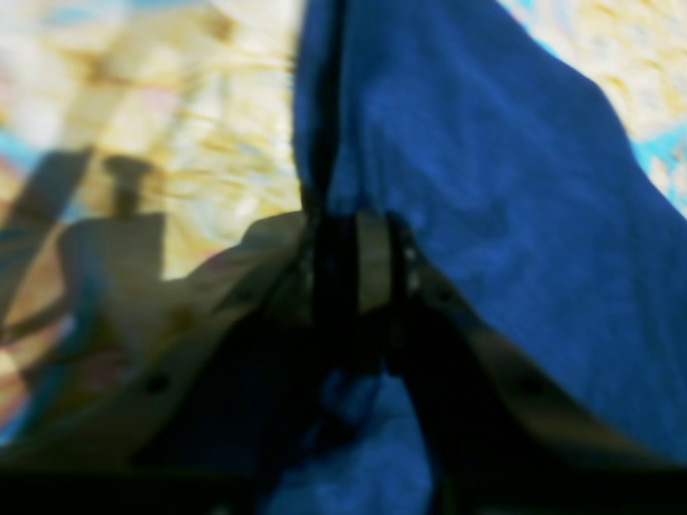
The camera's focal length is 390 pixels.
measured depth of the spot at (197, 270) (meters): 0.09
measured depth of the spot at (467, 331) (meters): 0.07
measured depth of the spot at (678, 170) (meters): 0.16
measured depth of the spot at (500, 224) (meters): 0.14
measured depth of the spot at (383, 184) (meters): 0.12
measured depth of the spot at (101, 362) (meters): 0.09
